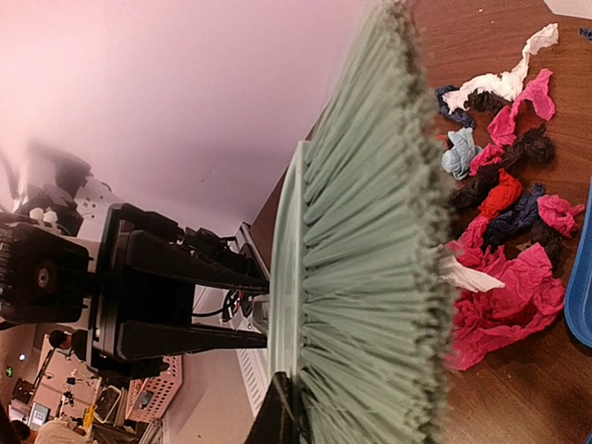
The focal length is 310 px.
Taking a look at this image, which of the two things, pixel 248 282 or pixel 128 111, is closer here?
pixel 248 282

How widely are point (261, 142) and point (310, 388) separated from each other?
0.691 m

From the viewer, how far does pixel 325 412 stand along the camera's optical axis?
2.56 inches

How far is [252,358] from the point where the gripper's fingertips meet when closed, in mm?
371

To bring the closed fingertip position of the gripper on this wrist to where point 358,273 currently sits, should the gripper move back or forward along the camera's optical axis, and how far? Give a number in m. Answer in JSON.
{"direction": "back", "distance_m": 0.026}

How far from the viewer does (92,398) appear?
2658 mm

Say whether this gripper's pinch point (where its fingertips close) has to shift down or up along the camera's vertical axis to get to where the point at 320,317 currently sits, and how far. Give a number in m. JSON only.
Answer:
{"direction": "up", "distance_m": 0.030}

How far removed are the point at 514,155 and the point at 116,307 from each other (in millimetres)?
289

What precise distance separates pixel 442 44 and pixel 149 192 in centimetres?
66.9

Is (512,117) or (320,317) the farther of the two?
(512,117)

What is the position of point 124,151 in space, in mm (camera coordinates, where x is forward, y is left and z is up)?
(629, 402, 157)

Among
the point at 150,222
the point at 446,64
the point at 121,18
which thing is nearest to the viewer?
the point at 150,222

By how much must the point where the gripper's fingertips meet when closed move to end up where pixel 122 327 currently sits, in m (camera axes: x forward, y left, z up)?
(0.043, 0.092, 0.000)

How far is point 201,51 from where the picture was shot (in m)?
0.617

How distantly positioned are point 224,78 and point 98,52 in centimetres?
31.2

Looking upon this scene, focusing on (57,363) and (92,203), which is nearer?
(92,203)

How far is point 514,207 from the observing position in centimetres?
20.4

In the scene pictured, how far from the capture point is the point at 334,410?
0.205 ft

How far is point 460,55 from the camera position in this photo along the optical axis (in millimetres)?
348

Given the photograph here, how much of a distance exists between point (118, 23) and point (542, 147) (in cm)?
79.7

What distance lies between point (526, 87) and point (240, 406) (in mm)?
527

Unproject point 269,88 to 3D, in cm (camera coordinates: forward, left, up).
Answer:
(68.9, 7.2, 30.8)

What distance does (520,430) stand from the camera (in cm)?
12.8

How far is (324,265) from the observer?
0.079m

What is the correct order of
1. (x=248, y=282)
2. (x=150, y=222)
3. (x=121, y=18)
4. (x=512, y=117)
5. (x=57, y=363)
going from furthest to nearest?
(x=57, y=363) → (x=121, y=18) → (x=512, y=117) → (x=150, y=222) → (x=248, y=282)

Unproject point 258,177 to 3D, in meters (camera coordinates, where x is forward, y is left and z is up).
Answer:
(0.743, 0.101, 0.103)

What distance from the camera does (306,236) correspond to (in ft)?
0.285
